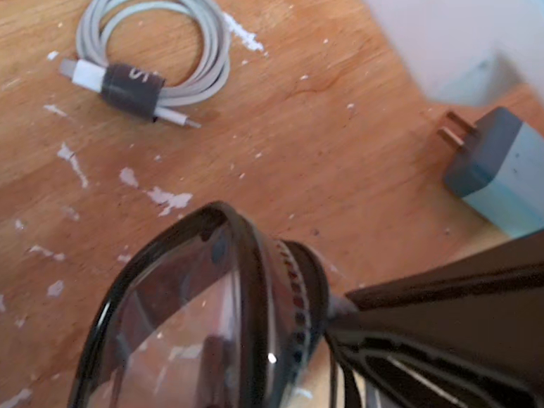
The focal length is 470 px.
> Estimate depth: the surface at (x=105, y=84). Say it as you would aloud.
One hundred ninety-four millimetres
> What is the distance between the camera and the surface at (x=128, y=202)? Say it as you would aloud.
Two hundred millimetres
> Camera distance of the surface at (x=130, y=237)? Say it as you would aloud.
One hundred ninety-six millimetres
> Tell me the distance between the camera and the surface at (x=268, y=156). Say it as you would aloud.
Two hundred twenty-one millimetres
> Work out how far the surface at (x=268, y=156) is from the surface at (x=342, y=34). Say it as you would aloud.
Eighty millimetres
> What is the true 3D distance from the surface at (x=105, y=84) to the surface at (x=387, y=250)? Say it as you would aloud.
One hundred forty-two millimetres
> What is the direct line distance between the surface at (x=130, y=237) and the surface at (x=437, y=159)? Say it as you would aloud.
One hundred fifty-three millimetres
